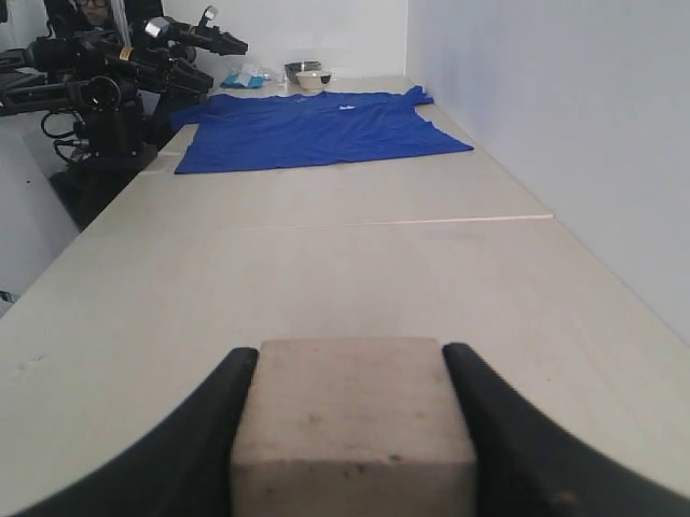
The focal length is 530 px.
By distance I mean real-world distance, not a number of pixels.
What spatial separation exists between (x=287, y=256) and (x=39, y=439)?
1.148 feet

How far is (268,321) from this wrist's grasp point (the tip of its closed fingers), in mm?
459

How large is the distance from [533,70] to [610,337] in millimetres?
495

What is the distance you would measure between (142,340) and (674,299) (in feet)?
1.771

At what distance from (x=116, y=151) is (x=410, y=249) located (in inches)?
26.38

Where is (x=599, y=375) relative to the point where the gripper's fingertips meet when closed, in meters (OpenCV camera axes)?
(0.230, 0.090, 0.365)

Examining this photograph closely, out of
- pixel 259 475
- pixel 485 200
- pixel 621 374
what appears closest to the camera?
pixel 259 475

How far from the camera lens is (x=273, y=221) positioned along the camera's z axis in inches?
31.83

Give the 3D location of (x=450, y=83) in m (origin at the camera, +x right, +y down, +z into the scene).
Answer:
(0.275, -0.401, 1.379)

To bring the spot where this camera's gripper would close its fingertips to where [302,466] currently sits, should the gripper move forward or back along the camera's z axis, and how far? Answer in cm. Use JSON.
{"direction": "back", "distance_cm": 4.7}

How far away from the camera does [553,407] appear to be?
0.451 meters

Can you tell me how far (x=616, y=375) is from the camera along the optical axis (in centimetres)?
48.5

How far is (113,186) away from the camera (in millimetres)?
1119

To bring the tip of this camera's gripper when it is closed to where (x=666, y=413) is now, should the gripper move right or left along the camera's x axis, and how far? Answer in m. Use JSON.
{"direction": "right", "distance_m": 0.266}

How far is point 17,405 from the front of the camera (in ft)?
1.519

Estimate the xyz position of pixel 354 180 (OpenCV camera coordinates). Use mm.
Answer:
(20, -106, 970)

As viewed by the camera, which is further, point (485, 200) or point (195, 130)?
point (195, 130)

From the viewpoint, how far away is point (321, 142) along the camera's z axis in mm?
1209

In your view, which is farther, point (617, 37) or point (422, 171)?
point (422, 171)

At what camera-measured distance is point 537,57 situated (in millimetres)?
841

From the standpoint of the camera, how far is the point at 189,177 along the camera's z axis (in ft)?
3.283

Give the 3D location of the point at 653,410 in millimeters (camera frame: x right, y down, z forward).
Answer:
(258, 144, 447)

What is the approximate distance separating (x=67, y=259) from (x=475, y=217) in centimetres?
58.0

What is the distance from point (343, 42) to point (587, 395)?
175.7 cm

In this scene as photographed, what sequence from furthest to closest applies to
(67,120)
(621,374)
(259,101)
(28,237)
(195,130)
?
1. (259,101)
2. (195,130)
3. (28,237)
4. (67,120)
5. (621,374)

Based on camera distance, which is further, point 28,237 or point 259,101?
point 259,101

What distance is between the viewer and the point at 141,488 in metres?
0.065
